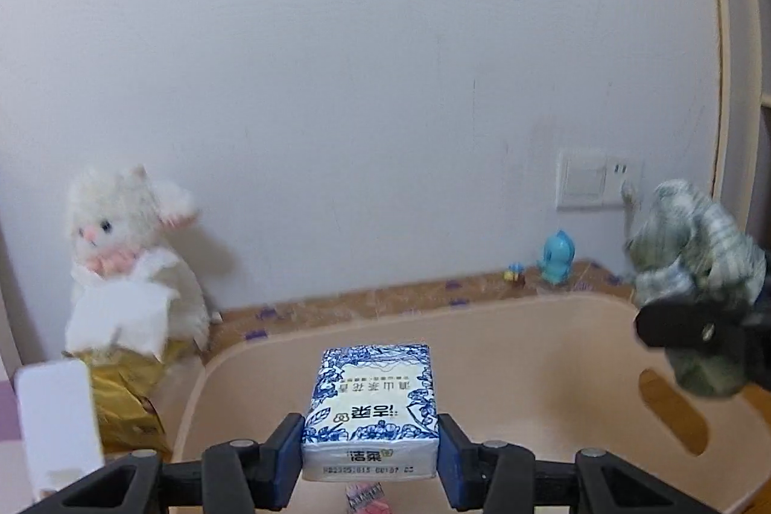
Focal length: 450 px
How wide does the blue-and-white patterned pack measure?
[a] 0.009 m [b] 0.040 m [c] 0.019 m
[b] 0.040 m
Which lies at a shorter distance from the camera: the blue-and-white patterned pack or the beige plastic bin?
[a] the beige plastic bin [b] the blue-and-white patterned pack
[b] the blue-and-white patterned pack
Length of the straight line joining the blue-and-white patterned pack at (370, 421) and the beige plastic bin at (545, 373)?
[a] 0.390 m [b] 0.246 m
[b] 0.246 m
